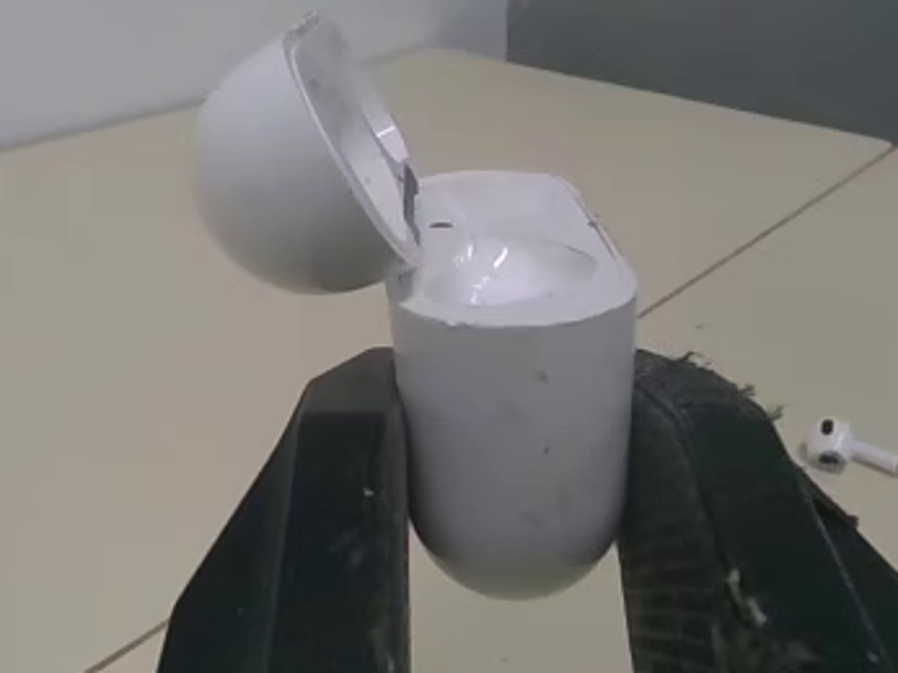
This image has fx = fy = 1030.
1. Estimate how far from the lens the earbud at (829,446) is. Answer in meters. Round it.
0.32 m
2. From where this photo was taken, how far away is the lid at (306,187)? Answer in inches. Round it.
3 in
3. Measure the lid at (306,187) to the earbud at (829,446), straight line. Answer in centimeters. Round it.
29 cm
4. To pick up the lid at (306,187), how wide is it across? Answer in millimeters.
18 mm
